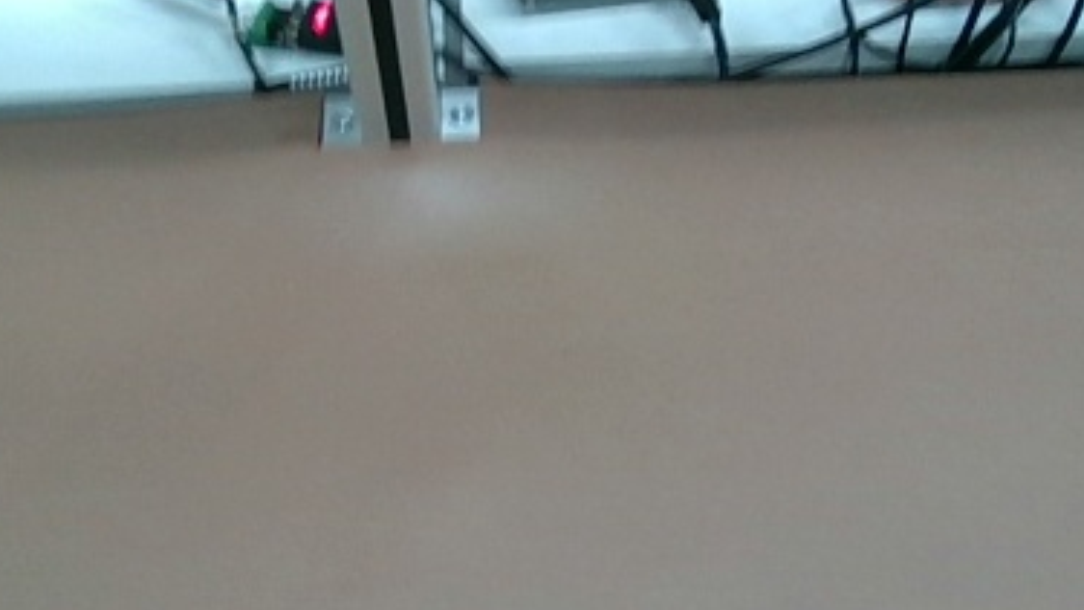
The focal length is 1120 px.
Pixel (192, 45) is 0.000 m above the table.
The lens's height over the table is 0.384 m.
